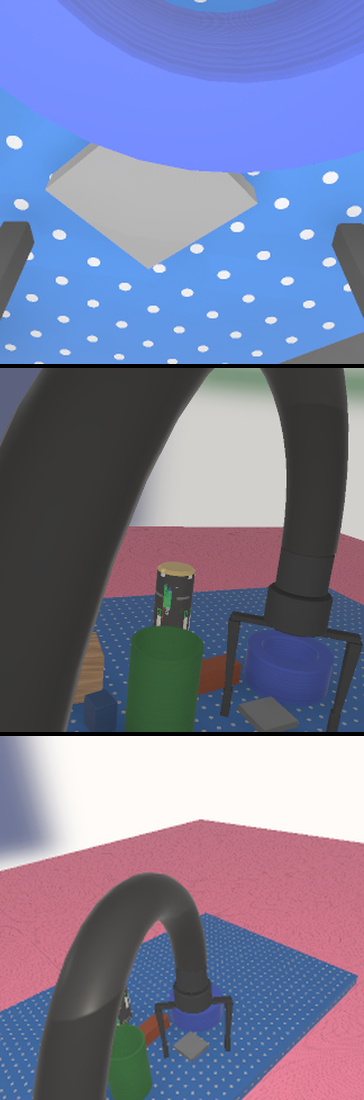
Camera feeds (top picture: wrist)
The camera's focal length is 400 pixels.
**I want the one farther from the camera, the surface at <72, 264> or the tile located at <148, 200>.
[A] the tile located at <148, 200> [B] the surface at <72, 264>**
[B] the surface at <72, 264>

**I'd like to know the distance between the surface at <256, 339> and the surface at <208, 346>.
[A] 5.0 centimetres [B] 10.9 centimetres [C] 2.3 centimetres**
[C] 2.3 centimetres

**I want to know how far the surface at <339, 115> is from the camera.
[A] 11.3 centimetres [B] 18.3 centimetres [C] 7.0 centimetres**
[C] 7.0 centimetres

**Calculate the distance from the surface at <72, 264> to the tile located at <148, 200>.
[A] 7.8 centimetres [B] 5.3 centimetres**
[B] 5.3 centimetres

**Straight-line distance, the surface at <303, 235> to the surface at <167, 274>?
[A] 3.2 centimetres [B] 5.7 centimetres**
[B] 5.7 centimetres

